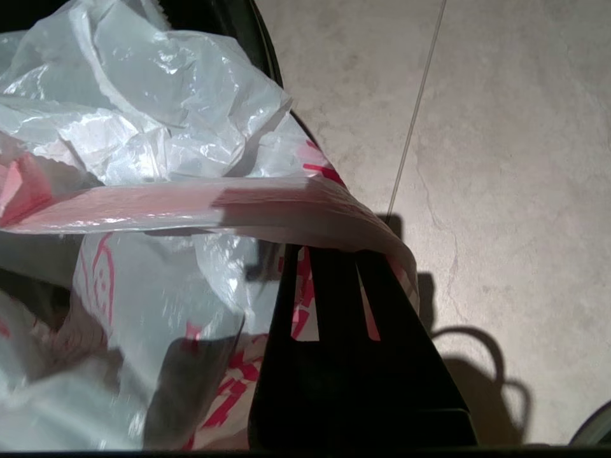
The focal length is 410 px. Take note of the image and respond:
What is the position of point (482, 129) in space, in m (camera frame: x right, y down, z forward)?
(0.160, -0.090, 0.373)

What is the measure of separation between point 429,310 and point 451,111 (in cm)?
18.3

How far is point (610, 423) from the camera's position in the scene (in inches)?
12.93

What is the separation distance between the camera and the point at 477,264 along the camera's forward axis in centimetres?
36.2

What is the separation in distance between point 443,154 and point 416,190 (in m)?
0.041

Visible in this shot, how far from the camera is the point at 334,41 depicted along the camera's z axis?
407 mm

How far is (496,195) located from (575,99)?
0.355 ft

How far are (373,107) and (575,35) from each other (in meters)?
0.187

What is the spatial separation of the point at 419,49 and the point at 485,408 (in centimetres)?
32.9

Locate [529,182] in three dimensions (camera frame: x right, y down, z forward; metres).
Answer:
(0.196, -0.041, 0.362)

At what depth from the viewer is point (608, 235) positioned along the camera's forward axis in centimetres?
34.6

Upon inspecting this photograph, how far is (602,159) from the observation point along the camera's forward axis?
35.3 cm

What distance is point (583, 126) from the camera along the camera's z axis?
35.9cm

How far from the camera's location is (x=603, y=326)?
339 mm

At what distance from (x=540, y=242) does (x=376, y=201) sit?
0.144 meters

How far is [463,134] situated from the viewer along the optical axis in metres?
0.376

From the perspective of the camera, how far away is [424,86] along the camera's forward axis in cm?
38.7

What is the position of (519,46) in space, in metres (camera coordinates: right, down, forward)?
(0.195, -0.167, 0.376)
